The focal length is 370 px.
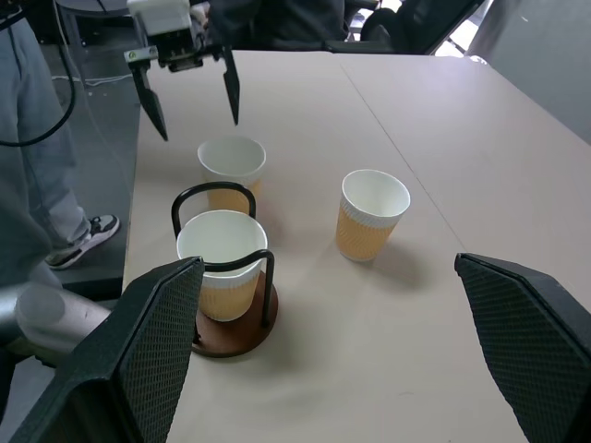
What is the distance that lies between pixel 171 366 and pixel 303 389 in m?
0.269

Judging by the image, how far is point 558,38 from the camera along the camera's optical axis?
0.886 meters

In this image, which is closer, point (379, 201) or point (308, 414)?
point (308, 414)

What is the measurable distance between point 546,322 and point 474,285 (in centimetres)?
2.7

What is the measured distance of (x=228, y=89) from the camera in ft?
1.209

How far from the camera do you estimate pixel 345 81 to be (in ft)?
2.324

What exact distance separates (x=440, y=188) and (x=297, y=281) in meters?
0.271

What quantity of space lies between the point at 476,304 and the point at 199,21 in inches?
14.91

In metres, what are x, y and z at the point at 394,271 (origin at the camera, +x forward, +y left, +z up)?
(0.414, -0.119, -0.057)

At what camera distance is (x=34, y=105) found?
2.472 ft

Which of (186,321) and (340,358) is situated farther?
(340,358)

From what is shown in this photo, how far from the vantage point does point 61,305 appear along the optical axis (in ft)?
1.534

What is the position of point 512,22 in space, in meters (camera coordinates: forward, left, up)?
(0.998, -0.619, 0.555)

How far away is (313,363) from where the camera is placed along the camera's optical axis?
33.3 centimetres

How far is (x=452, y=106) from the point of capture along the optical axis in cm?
69.6

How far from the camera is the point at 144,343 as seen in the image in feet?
0.215

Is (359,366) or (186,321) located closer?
(186,321)

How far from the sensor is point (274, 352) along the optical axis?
13.18 inches

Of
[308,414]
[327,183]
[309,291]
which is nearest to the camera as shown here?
[308,414]

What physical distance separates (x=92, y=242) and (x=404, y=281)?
1.126 metres

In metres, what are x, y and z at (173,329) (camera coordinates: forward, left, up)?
(0.079, 0.026, -0.024)

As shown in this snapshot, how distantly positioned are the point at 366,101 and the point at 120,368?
672 mm

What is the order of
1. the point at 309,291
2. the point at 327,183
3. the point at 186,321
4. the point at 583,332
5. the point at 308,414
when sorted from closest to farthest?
the point at 583,332, the point at 186,321, the point at 308,414, the point at 309,291, the point at 327,183
